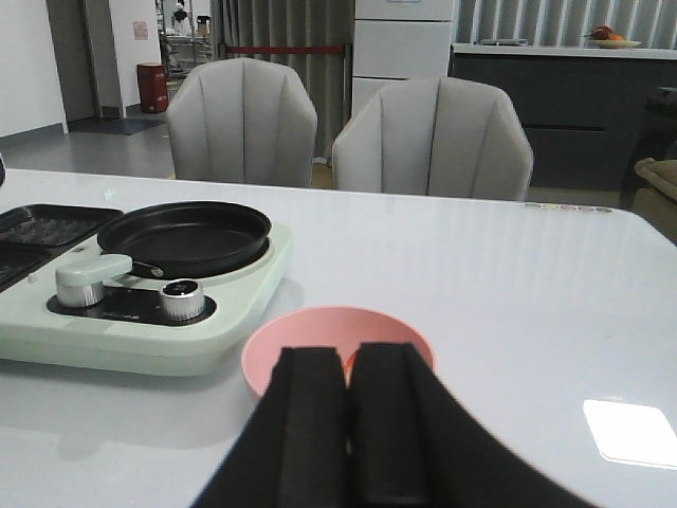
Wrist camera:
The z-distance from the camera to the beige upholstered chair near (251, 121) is 180 centimetres.
